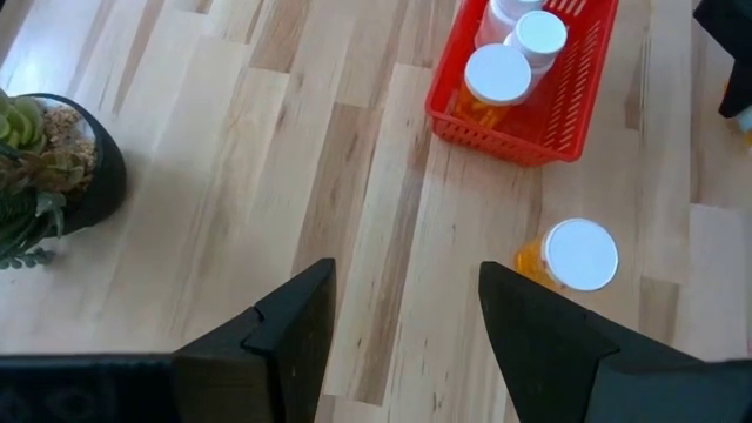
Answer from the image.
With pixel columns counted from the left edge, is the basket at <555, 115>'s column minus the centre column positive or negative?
positive
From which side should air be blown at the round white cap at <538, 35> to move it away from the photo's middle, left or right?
left
